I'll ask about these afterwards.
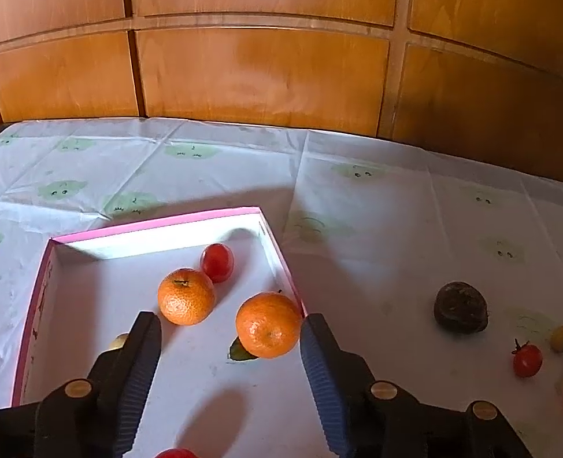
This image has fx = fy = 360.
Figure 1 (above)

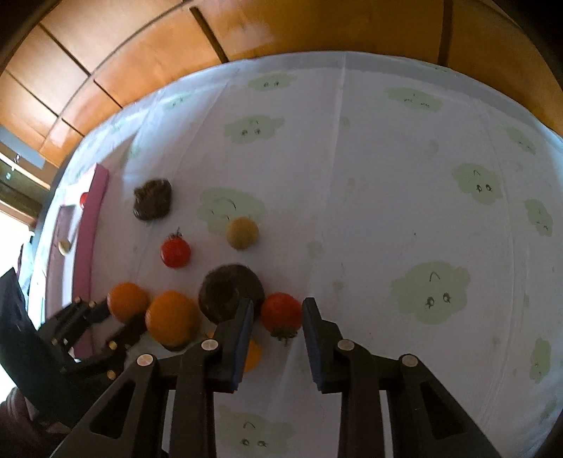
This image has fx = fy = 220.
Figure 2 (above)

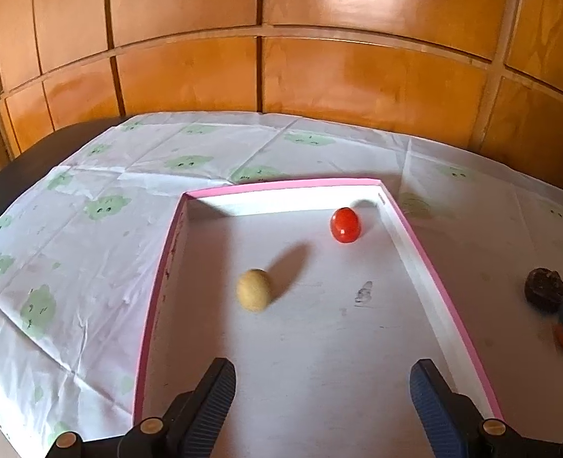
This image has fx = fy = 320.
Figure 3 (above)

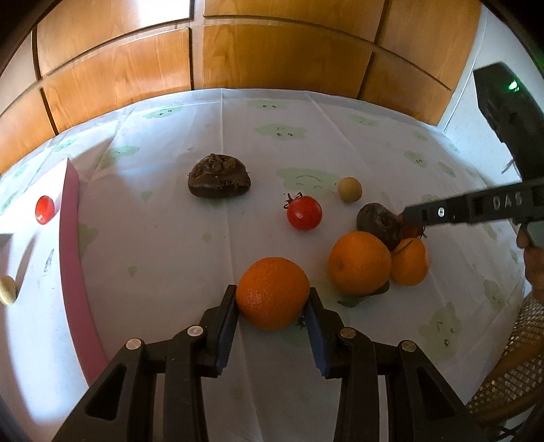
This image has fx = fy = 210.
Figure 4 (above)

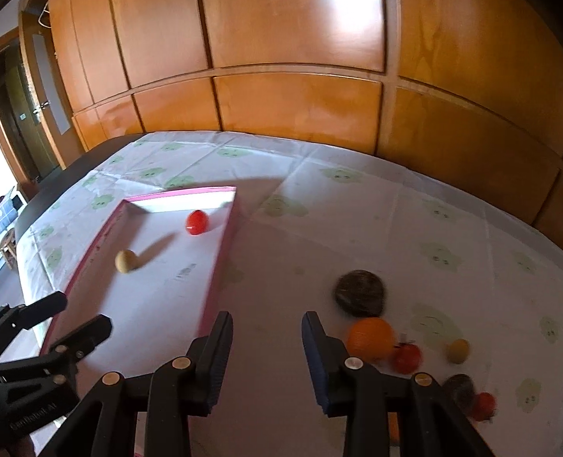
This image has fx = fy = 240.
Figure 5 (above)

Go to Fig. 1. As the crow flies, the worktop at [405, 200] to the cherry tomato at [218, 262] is 0.23 m.
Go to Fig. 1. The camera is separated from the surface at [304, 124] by 0.51 m.
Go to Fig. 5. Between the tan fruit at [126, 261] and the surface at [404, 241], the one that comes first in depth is the tan fruit at [126, 261].
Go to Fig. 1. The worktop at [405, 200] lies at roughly 0.38 m from the camera.
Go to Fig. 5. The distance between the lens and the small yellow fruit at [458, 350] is 0.15 m.
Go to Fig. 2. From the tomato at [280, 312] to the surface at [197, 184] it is 0.15 m.
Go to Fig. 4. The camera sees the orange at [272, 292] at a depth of 0.10 m.
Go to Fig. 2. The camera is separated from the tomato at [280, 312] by 0.12 m.
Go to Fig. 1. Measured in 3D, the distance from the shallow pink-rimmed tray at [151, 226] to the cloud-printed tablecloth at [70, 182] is 0.18 m.
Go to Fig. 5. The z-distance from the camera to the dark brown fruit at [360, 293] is 0.19 m.
